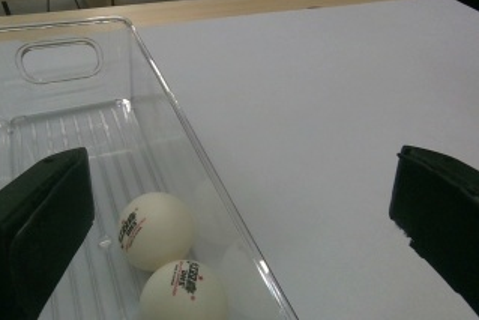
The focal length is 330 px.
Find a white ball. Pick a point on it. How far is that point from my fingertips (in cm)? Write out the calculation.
Where the fingertips would meet: pixel (236, 161), depth ≈ 11.4 cm
White ball: pixel (156, 229), depth ≈ 15.5 cm
Forward = object depth - fingertip depth = 15.5 - 11.4 = 4.1 cm
Right of the fingertips ≈ -3.4 cm
Down from the fingertips ≈ 3.5 cm
Total distance = √(forward² + right² + down²) = √(4.1² + (-3.4)² + 3.5²) = 6.4 cm
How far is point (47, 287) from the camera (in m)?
0.07
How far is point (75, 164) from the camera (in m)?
0.08
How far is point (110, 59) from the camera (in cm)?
24.8
